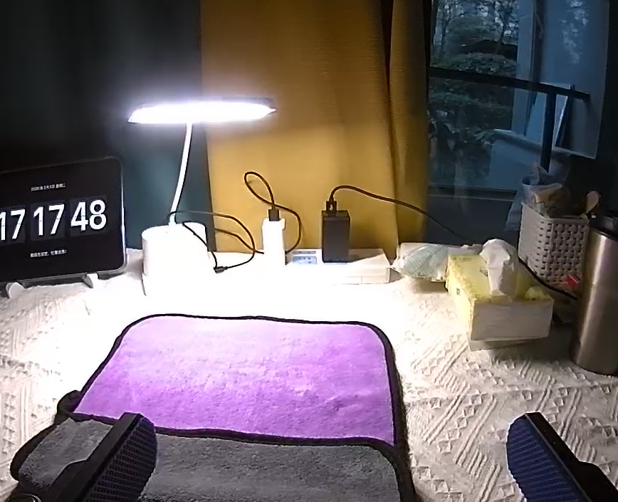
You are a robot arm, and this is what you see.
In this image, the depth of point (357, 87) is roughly 552 mm.
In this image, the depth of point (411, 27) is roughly 511 mm.
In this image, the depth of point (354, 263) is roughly 619 mm.
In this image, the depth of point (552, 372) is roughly 398 mm.
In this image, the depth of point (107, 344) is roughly 457 mm.
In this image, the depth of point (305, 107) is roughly 579 mm.
